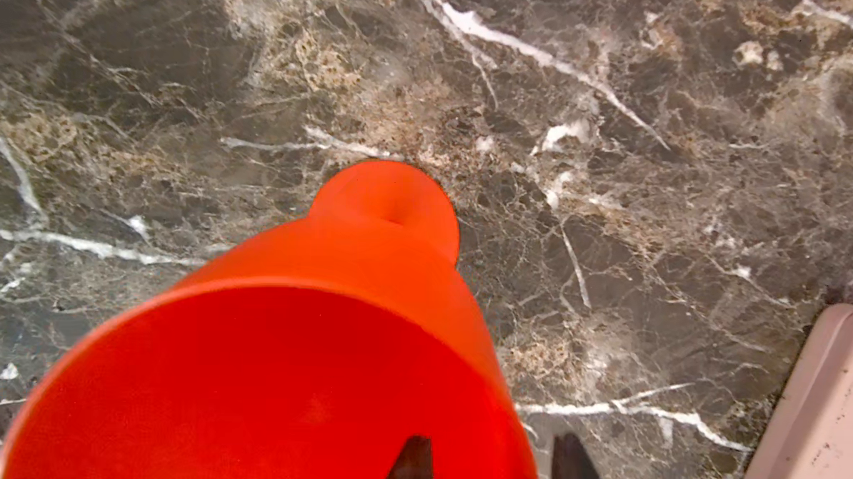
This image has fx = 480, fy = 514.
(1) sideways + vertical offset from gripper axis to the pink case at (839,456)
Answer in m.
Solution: right 0.191 m, down 0.149 m
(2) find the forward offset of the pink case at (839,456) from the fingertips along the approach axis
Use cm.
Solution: around 10.7 cm
